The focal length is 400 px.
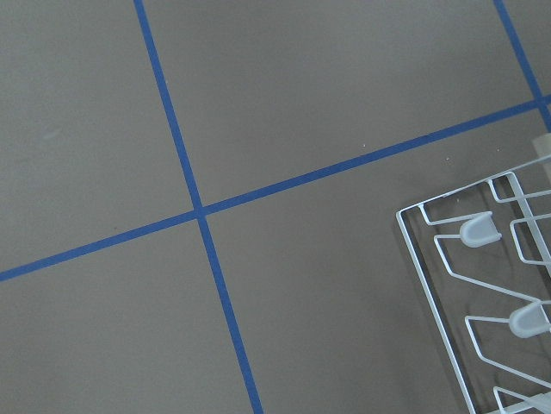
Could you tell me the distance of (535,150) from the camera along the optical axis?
44.0 cm

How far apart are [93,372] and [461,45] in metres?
0.553

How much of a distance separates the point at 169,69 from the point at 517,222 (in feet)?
1.405

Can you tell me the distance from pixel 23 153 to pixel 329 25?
391mm

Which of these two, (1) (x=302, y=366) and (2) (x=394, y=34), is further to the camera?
(2) (x=394, y=34)

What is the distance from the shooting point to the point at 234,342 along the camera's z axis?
43.5cm

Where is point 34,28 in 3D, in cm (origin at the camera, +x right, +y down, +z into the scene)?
(-29.7, -22.2, 48.9)

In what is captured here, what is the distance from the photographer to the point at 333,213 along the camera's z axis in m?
0.444

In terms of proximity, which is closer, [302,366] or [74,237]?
[302,366]

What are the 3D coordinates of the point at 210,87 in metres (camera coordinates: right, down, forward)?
(-0.076, -0.142, 0.468)

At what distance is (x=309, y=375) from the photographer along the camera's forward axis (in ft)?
1.400

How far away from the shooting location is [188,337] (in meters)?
0.438

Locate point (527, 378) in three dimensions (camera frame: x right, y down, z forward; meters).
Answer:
(0.259, 0.174, 0.409)

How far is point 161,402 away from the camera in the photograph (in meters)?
0.432

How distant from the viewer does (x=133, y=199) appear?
0.459m

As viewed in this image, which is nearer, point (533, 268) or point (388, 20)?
point (533, 268)

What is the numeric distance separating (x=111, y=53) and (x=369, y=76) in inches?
12.12

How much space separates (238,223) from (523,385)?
34.4 cm

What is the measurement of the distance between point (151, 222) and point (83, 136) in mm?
134

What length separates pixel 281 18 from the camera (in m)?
0.472

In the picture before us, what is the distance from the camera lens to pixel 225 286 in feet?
1.450
